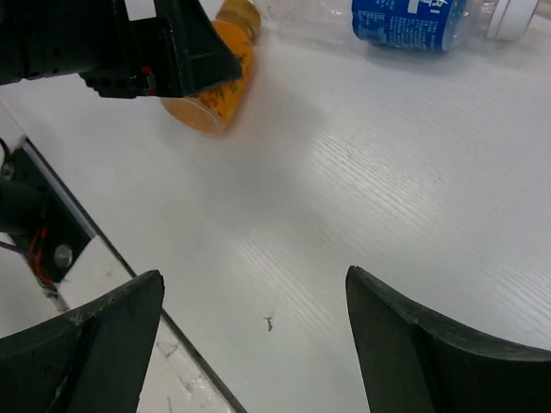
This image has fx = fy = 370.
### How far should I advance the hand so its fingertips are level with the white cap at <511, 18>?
17.1 centimeters

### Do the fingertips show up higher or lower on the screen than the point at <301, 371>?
Higher

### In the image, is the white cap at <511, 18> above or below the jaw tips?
Above

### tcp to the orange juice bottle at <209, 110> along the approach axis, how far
19.6 centimeters

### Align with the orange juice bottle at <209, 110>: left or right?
Left

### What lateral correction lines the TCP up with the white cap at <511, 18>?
Right: 16.1 centimeters

